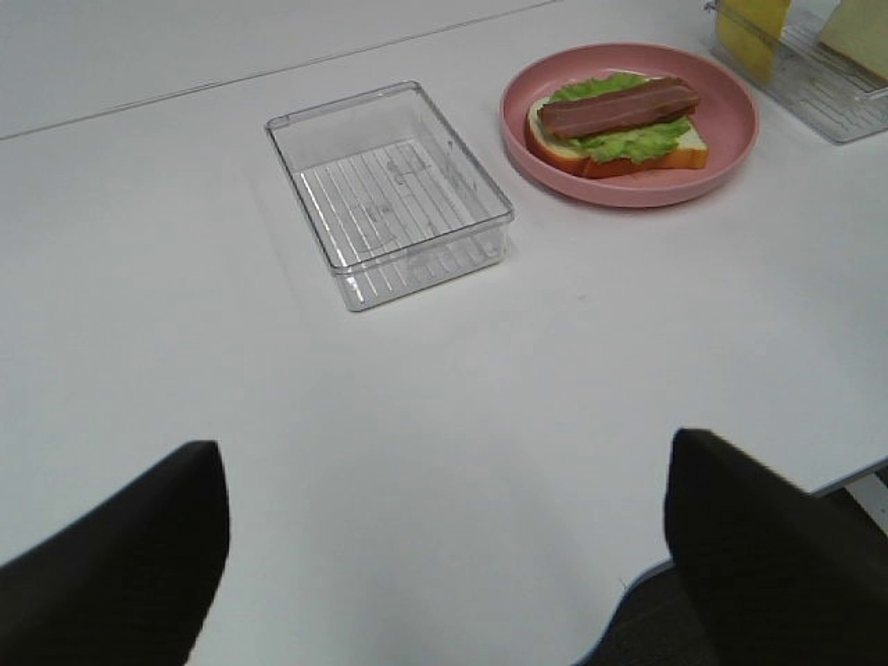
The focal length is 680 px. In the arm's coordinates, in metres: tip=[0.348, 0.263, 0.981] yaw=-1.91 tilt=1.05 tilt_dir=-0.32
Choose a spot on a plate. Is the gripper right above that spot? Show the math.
Plate: pixel (633, 188)
Going straight down, the gripper lands: below the picture
Error right in the picture ≈ 0.141 m
Error up in the picture ≈ 0.337 m
Picture right, in the arm's axes = (cos(yaw), sin(yaw)) = (cos(-1.91), sin(-1.91)) = (-0.333, -0.943)
Picture up, in the arm's axes = (-sin(yaw), cos(yaw)) = (0.943, -0.333)
Move = error right × picture right + error up × picture up = 0.141 × (-0.333, -0.943) + 0.337 × (0.943, -0.333) = (0.271, -0.245) m
Target = tip + move = (0.348, 0.263) + (0.271, -0.245) = (0.619, 0.018) m
Distance to move = √(0.271² + (-0.245)²) = 0.365 m
Lined up (within 0.02 m)? 0.365 ≥ 0.02, so no
